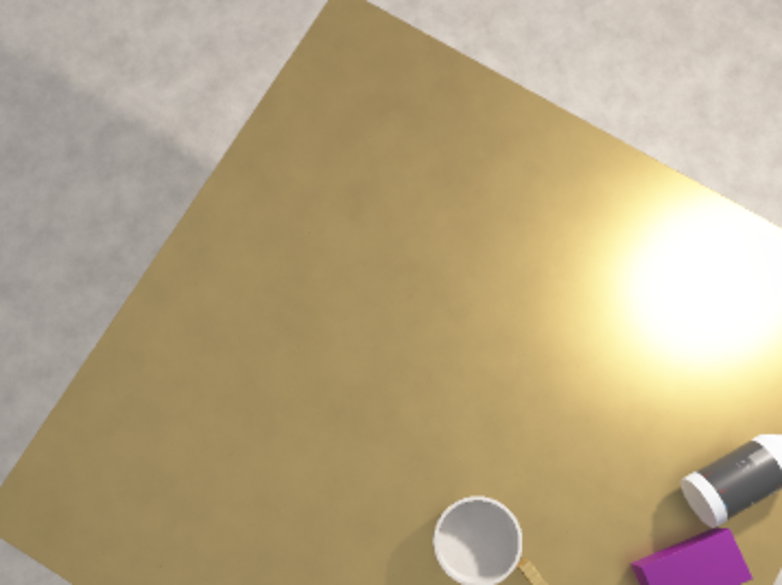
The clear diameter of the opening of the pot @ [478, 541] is 0.098 m.
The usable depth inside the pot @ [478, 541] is 0.041 m.
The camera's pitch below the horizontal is 76°.
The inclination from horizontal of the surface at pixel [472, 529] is 0°.
